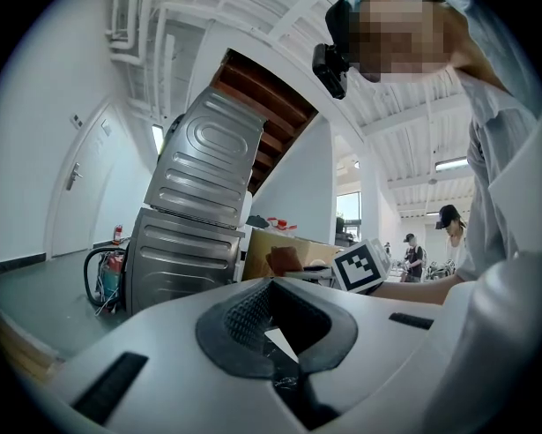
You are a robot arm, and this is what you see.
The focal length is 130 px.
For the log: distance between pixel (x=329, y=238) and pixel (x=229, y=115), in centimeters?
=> 122.2 cm
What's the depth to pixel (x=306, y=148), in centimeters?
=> 165.8 cm
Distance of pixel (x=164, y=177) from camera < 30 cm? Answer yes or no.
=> no
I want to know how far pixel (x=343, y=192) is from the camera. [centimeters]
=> 413.2 cm
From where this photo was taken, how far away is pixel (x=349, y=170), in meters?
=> 3.688 m
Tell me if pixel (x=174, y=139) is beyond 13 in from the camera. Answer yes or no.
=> yes
